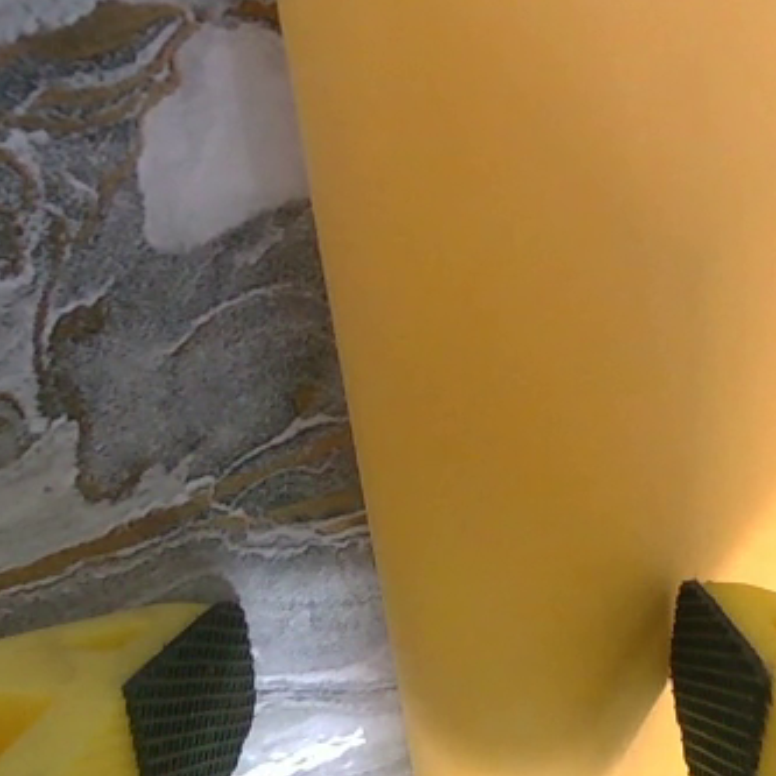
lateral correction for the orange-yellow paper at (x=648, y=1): Right
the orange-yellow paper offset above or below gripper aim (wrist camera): Up by 60 millimeters
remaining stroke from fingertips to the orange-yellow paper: 14 millimeters
